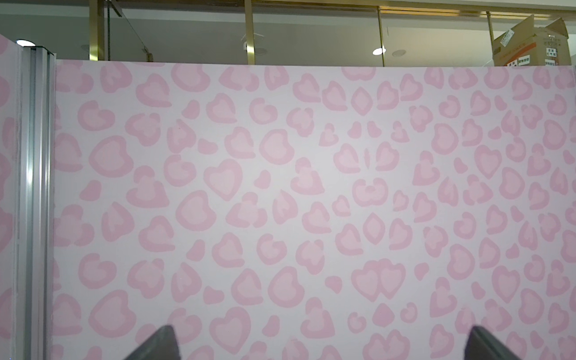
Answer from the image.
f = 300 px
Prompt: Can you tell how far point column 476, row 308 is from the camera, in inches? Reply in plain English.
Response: Along the camera's viewing axis, point column 476, row 308 is 24.7in out.

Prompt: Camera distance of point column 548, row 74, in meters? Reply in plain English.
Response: The camera sees point column 548, row 74 at a depth of 0.690m.

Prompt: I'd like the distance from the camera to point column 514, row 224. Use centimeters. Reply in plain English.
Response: The estimated depth of point column 514, row 224 from the camera is 65.4cm.

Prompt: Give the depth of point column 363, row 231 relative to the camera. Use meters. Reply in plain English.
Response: Point column 363, row 231 has a depth from the camera of 0.624m.

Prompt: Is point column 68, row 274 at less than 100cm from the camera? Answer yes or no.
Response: yes

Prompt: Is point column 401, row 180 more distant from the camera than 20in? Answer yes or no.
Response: yes

